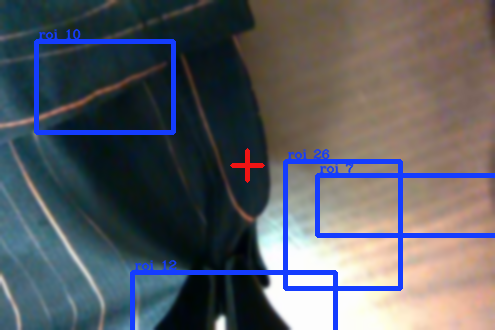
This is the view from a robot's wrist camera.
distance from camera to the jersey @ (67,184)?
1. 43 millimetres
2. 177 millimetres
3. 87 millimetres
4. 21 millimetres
3. 87 millimetres
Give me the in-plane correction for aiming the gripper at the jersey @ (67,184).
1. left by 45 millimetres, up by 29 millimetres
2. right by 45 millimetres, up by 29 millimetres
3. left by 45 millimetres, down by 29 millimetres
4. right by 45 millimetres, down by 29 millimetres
1. left by 45 millimetres, up by 29 millimetres
